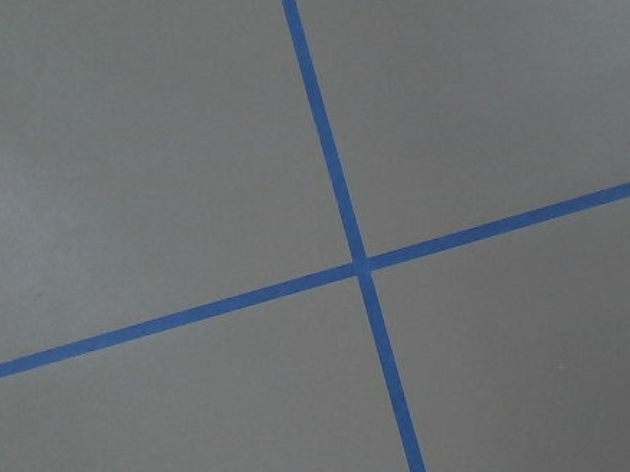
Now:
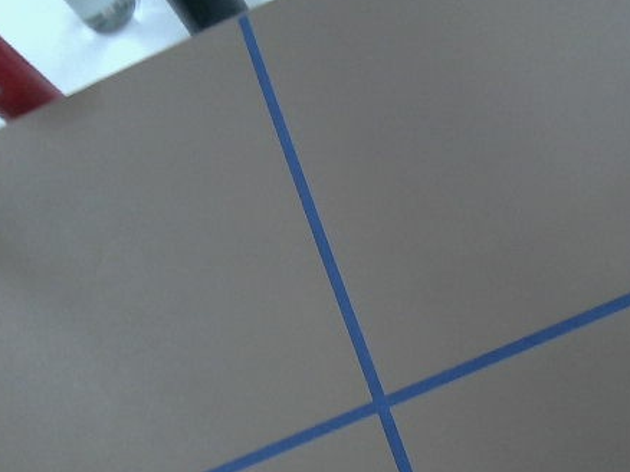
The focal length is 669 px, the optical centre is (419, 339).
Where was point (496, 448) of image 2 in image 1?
[485, 326]
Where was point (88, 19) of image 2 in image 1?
out of view
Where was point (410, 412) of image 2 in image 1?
[393, 278]
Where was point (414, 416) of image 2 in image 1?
[397, 283]
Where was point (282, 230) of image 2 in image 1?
[267, 60]
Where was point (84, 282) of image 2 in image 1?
[26, 92]
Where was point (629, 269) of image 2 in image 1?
out of view
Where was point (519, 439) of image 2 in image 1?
[511, 319]
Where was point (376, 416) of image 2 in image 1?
[354, 279]
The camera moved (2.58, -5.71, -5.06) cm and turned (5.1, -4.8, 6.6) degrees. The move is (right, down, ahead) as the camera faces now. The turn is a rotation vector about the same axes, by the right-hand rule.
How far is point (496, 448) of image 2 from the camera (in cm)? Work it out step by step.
Match in image 1: (485, 326)
Lens distortion: small
Corrected for the turn = (485, 326) rotated by (-5.1, 4.8, -6.6) degrees = (544, 375)
Disparity in y = 375 - 448 = -73 px
Pixels from centre = 375 - 339 = 36 px
Depth = (focal length * move down - pixels from centre * move ahead) / disparity = (669 * (-5.71) - 36 * (-5.06)) / (-73) = (-3819.99 - (-182.16)) / (-73) = -3637.83 / (-73) = 49.8 cm
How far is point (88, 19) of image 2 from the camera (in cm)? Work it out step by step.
Match in image 1: out of view, so can't triangulate
Estimated depth: about 77.0 cm
